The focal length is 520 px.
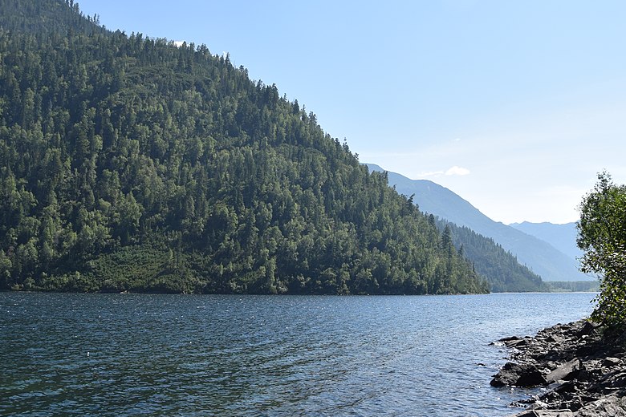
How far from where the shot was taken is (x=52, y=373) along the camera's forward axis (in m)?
43.0

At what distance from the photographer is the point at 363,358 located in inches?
2118

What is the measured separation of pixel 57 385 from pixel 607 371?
37482 millimetres

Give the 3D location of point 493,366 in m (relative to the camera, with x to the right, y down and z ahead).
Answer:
(16.93, 14.71, 48.55)

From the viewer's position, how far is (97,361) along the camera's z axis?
49538mm

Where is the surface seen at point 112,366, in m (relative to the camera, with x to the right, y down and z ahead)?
(-17.50, 13.87, 46.46)

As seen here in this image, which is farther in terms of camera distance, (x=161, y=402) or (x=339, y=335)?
(x=339, y=335)

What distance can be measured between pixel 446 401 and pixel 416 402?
1.98 metres

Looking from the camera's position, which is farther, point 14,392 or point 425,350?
point 425,350

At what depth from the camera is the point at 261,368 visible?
4662 centimetres

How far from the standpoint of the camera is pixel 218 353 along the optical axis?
56187 mm

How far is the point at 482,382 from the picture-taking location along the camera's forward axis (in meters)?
39.6

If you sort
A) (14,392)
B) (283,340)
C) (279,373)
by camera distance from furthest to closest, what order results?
(283,340) → (279,373) → (14,392)

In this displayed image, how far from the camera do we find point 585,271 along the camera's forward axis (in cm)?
4552

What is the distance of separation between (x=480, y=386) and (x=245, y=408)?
1745 centimetres

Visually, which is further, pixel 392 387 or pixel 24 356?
pixel 24 356

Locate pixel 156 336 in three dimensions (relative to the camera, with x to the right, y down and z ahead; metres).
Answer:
(-21.22, 17.44, 72.14)

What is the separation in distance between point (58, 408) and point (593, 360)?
37995mm

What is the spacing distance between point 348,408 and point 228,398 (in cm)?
803

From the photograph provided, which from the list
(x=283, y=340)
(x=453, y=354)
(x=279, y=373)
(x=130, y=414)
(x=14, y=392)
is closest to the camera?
(x=130, y=414)

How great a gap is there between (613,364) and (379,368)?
1969 cm

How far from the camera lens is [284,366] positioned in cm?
4794

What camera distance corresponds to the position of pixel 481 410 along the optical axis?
100 feet
